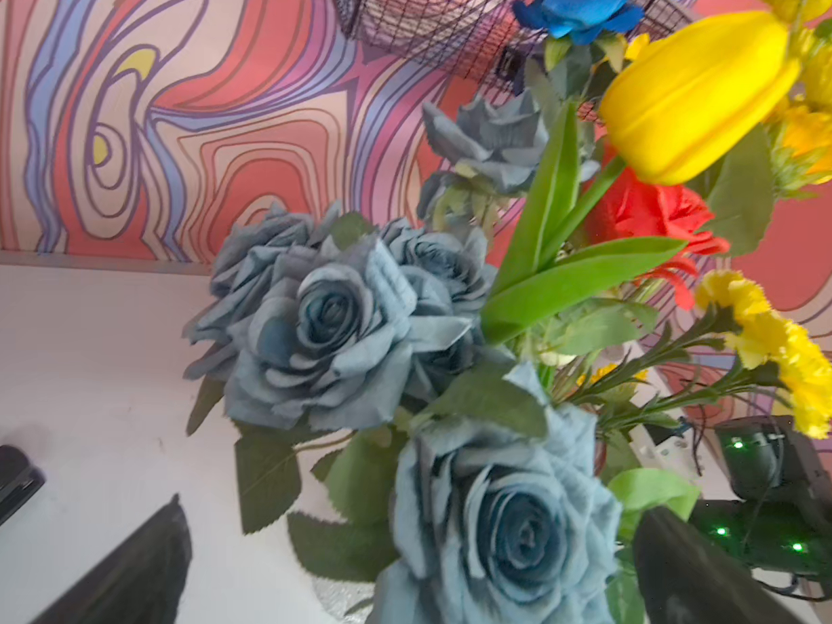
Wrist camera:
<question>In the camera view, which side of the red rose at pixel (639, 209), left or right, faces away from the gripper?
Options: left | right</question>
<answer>right</answer>
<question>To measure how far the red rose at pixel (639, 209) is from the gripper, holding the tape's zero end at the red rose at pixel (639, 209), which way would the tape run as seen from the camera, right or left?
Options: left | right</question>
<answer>left</answer>
